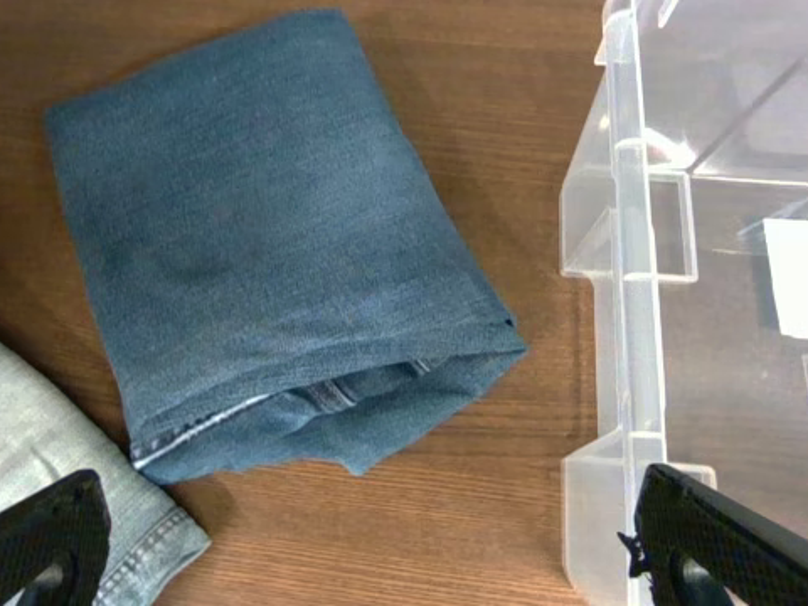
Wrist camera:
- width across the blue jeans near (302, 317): 185 millimeters
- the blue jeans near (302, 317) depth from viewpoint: 255 millimeters
